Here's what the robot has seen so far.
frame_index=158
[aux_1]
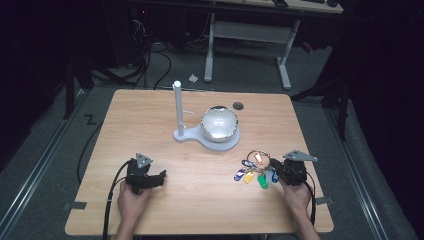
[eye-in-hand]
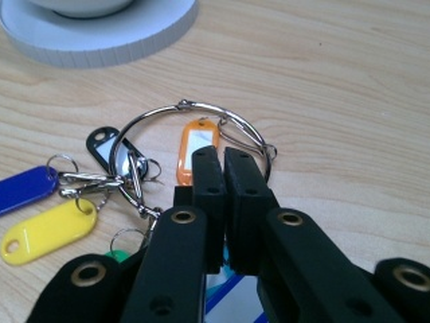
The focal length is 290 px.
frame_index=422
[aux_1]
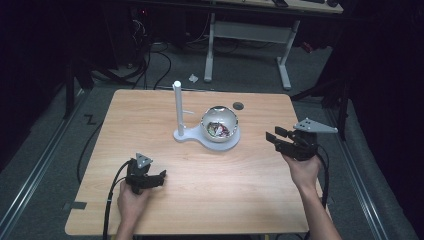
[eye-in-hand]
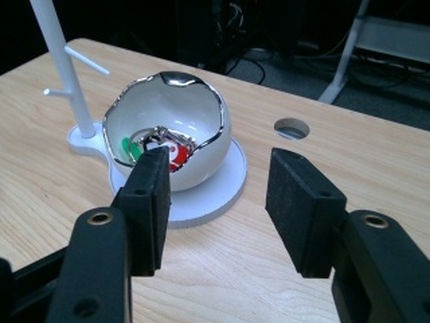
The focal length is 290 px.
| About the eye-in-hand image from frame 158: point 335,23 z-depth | 25 centimeters. |
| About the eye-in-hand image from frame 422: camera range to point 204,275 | 28 centimeters. |
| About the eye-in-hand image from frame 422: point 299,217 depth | 8 centimeters. |
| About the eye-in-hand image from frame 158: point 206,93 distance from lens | 20 centimeters. |
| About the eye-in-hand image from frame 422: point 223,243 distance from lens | 30 centimeters. |
